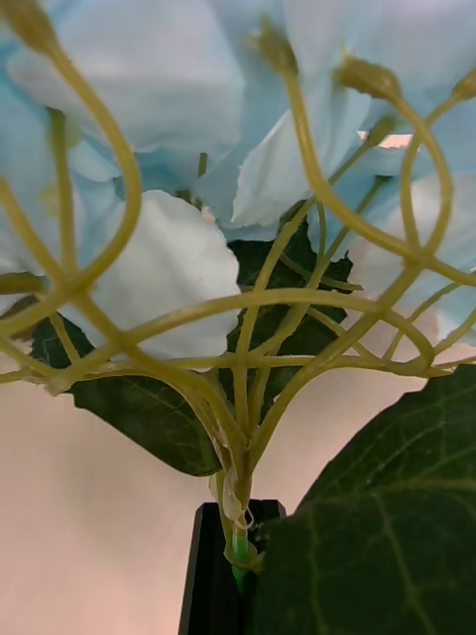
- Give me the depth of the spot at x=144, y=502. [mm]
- about 157 millimeters
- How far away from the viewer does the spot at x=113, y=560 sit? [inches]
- about 6.3 inches
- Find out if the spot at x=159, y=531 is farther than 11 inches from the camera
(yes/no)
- no
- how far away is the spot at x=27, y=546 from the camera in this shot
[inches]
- about 6.6 inches
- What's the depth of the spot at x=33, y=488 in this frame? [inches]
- about 6.6 inches
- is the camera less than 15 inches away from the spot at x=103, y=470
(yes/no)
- yes
